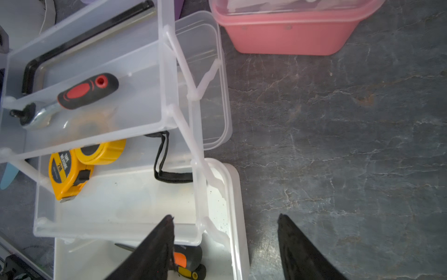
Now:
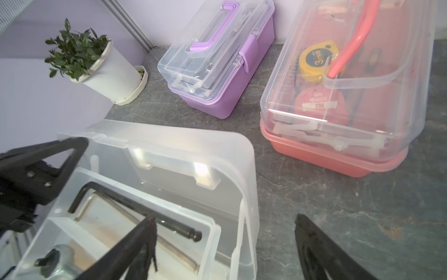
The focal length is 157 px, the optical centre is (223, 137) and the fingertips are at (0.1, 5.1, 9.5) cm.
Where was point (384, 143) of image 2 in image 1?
out of view
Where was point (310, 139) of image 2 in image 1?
[278, 2]
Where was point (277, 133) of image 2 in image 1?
[234, 9]
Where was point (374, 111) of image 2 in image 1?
out of view
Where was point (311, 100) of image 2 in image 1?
out of view
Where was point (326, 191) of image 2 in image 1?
[299, 81]
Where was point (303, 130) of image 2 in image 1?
out of view
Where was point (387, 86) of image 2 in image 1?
out of view
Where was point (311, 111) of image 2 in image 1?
out of view
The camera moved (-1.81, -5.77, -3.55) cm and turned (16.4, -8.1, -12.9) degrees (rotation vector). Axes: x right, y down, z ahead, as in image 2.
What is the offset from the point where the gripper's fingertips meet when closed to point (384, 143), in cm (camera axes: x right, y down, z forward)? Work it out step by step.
Match in image 1: out of view, so can't triangulate
Depth ≈ 13.2 cm
Right of the camera = (x - centre x) · depth / focal length = (384 - 223) · 13.2 / 157 = 13.5 cm
Down from the camera = (y - centre y) · depth / focal length = (143 - 137) · 13.2 / 157 = 0.5 cm
From the fingertips = (right, down, depth) - fingertips = (13.5, 0.5, 13.2) - (0.1, 5.1, 9.5) = (13.4, -4.6, 3.7) cm
Would closing now pinch that exact spot? no
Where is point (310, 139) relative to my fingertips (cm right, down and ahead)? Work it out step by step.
Match in image 1: (278, 2)
Lens distortion: small, but non-square pixels can throw off triangulation
Depth ≈ 18.0 cm
Right of the camera = (x - centre x) · depth / focal length = (310 - 223) · 18.0 / 157 = 10.0 cm
Down from the camera = (y - centre y) · depth / focal length = (139 - 137) · 18.0 / 157 = 0.2 cm
From the fingertips = (right, down, depth) - fingertips = (10.0, 0.2, 18.0) - (0.1, 5.1, 9.5) = (9.9, -4.9, 8.5) cm
Would closing now pinch that exact spot? no
